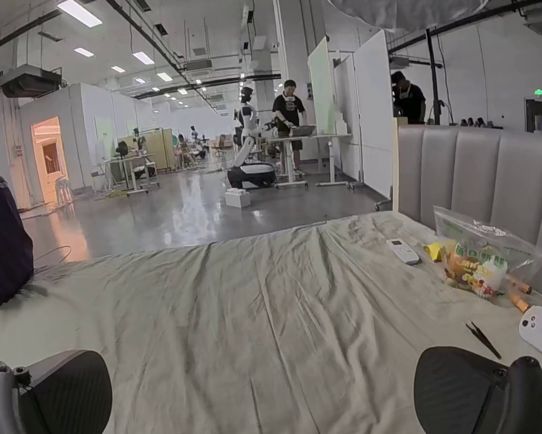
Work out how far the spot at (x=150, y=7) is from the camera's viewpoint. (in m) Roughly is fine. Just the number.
5.1

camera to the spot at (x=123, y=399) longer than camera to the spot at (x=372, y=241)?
No.

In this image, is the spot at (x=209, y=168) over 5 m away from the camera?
Yes.

